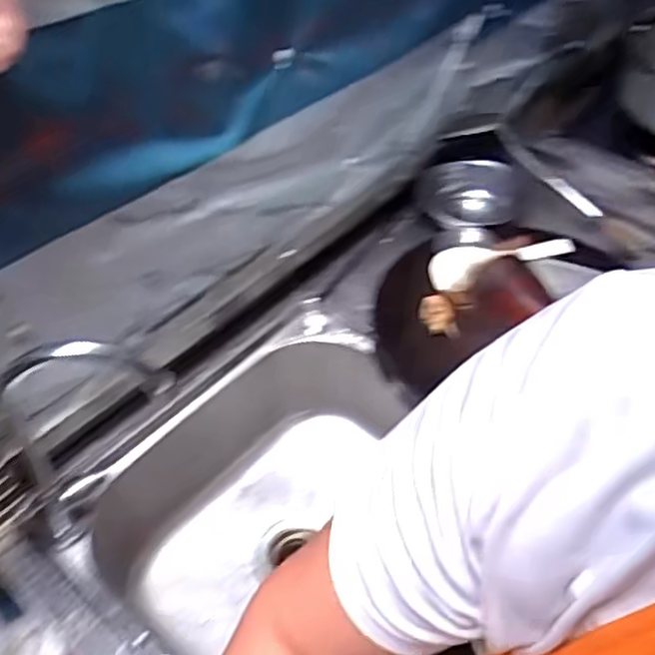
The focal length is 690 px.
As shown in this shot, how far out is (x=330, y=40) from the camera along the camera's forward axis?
2.984 ft

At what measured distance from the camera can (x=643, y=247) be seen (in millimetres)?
1082

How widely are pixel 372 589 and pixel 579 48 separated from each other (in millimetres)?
1544

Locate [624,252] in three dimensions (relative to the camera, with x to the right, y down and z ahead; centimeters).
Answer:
(45.9, -11.6, 107.0)

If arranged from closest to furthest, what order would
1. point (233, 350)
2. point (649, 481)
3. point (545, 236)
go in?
point (649, 481), point (233, 350), point (545, 236)

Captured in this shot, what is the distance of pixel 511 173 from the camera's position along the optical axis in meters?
1.139

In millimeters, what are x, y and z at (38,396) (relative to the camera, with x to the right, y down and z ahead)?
(-292, 70, 700)

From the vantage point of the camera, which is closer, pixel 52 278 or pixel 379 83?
pixel 52 278

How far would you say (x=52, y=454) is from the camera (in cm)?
73.3

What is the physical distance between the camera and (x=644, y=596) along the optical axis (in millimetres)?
224

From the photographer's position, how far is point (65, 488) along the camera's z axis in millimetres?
743

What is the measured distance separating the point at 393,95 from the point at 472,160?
0.624 ft

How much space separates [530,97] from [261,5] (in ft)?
2.750

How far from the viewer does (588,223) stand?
3.573ft

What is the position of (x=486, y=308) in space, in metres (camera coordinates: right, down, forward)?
(0.212, -0.026, 0.922)

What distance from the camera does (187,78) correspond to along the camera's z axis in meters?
0.683

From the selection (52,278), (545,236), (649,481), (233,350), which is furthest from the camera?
(545,236)

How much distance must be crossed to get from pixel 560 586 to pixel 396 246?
0.888 metres

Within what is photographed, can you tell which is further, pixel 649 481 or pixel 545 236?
pixel 545 236

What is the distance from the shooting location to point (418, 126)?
3.778ft

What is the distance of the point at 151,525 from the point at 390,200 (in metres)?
0.621

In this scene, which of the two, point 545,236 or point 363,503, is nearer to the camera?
point 363,503

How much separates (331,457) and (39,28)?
71.1 centimetres
